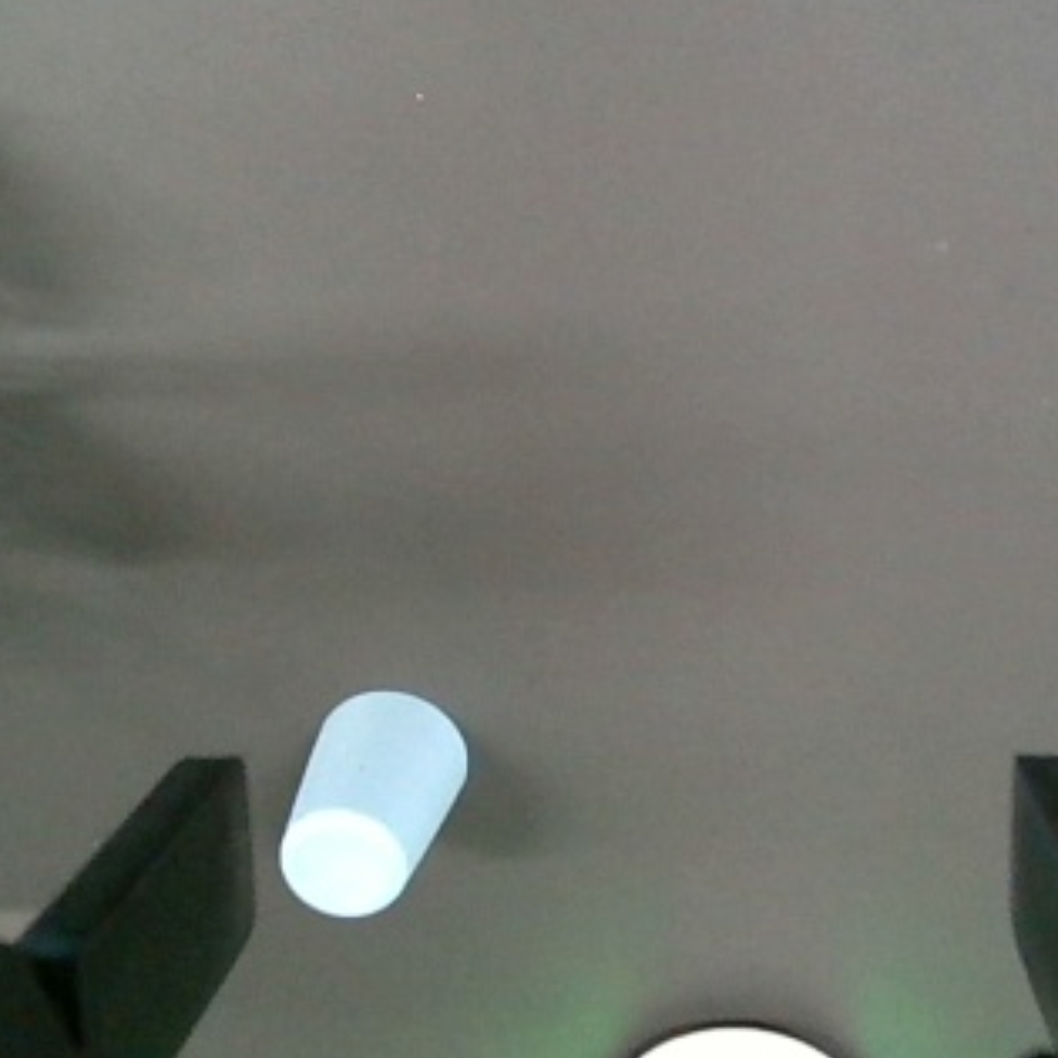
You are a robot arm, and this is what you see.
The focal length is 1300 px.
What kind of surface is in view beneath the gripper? A plain, smooth grey surface
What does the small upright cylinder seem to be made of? It seems to be made of plastic.
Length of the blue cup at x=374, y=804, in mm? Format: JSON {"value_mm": 103}
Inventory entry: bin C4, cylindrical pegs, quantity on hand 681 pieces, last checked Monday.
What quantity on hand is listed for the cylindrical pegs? 681 pieces
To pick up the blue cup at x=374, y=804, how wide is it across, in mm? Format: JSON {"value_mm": 66}
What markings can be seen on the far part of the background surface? A few tiny pale specks
